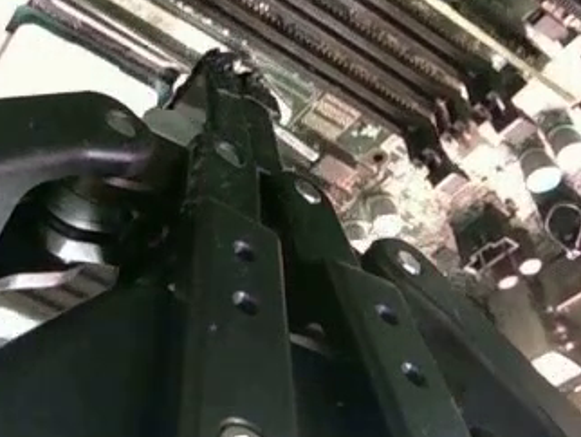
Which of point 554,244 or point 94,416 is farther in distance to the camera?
point 554,244

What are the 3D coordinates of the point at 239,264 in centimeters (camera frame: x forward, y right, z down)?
(8.9, -0.6, 0.6)

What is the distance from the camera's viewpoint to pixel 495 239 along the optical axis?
20.6 centimetres

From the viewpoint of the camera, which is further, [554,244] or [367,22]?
[554,244]

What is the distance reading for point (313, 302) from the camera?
10.2 cm

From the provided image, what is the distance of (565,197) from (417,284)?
0.103 metres

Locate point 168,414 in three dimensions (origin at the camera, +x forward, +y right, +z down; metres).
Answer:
(0.067, -0.011, 0.018)

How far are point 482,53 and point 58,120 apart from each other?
11.1 centimetres

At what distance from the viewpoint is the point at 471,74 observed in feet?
0.572

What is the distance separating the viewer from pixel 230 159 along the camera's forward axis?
117mm

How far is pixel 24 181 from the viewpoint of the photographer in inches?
3.54

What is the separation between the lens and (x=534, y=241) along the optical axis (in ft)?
0.709

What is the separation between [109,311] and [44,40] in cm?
10.0

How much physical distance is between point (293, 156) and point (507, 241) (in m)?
0.062

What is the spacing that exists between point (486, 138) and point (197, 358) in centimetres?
12.0

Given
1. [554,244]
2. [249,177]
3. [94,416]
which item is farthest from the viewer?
[554,244]

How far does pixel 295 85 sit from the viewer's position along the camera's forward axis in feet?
0.588

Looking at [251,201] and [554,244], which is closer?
[251,201]

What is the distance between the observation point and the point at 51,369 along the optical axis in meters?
0.069

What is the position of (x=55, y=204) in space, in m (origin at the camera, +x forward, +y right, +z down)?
(0.103, -0.035, -0.002)

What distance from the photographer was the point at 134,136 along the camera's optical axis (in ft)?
0.349

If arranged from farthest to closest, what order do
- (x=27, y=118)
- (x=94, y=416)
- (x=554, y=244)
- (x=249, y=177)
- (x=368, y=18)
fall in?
(x=554, y=244) → (x=368, y=18) → (x=249, y=177) → (x=27, y=118) → (x=94, y=416)

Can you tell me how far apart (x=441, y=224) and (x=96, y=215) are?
13.1 centimetres
